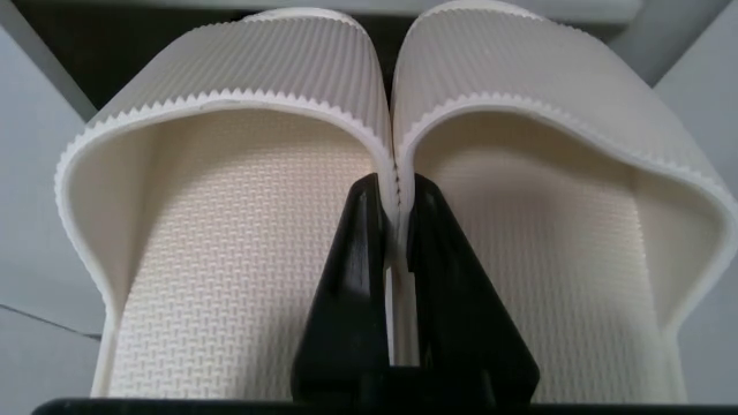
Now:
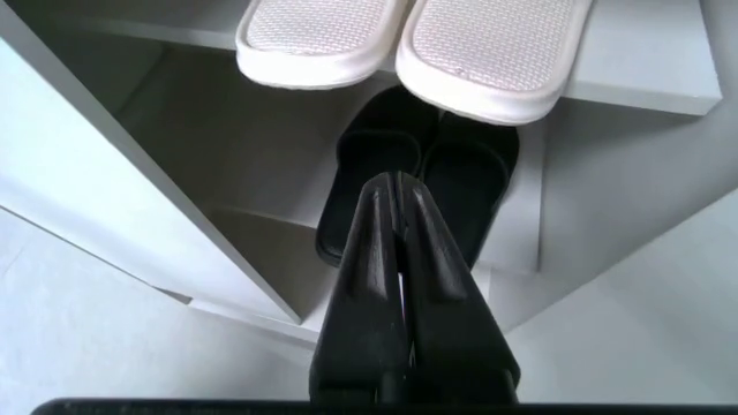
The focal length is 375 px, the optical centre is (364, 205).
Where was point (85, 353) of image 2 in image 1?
out of view
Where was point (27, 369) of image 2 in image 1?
out of view
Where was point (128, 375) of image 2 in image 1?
out of view
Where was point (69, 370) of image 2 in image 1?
out of view
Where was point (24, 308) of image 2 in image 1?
out of view
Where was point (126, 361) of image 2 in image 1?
out of view
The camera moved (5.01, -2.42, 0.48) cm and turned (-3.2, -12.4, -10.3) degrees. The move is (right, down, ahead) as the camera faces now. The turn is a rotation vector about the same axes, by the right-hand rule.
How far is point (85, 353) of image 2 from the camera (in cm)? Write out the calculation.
Same point in image 1: out of view, so can't triangulate
Depth by eye ≈ 70.3 cm
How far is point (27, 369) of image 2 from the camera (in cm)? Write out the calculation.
Same point in image 1: out of view, so can't triangulate
Depth by eye ≈ 70.0 cm
